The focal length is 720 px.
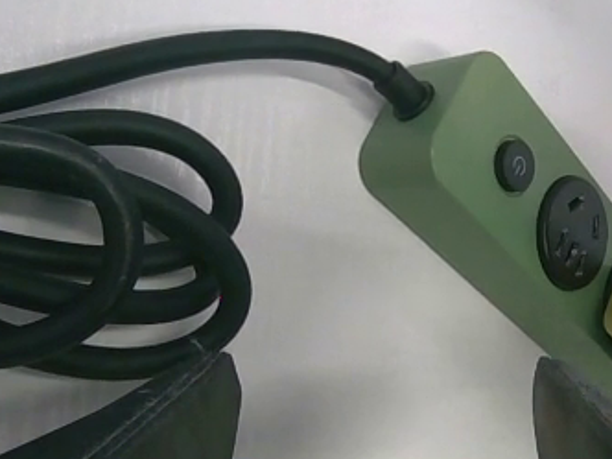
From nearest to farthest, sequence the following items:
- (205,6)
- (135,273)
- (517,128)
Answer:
1. (135,273)
2. (205,6)
3. (517,128)

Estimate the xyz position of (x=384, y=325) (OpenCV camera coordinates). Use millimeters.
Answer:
(24, 29, 213)

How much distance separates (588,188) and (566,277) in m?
0.03

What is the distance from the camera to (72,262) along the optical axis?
5.94 inches

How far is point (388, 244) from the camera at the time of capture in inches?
8.46

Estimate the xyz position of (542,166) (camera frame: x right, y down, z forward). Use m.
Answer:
(0.072, -0.019, 0.214)

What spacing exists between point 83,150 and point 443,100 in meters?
0.10

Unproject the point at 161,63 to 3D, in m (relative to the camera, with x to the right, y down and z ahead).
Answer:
(-0.031, -0.036, 0.165)

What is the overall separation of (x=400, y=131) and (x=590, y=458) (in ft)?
0.40

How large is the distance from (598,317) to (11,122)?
18.1cm

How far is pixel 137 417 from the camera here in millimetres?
106

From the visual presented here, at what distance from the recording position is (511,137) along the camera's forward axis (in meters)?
0.20

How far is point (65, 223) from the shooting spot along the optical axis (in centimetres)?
16.2

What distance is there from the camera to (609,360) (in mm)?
235

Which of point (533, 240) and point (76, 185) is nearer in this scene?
point (76, 185)

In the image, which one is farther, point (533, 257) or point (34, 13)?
point (533, 257)

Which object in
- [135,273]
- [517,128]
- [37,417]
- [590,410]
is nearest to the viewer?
[590,410]

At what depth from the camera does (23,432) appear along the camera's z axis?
15.7 cm

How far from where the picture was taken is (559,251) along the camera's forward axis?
21.5cm

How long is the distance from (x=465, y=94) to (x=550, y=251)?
5.5cm

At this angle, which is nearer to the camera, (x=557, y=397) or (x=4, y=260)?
(x=557, y=397)

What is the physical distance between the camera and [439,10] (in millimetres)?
229

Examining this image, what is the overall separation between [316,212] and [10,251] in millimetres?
81
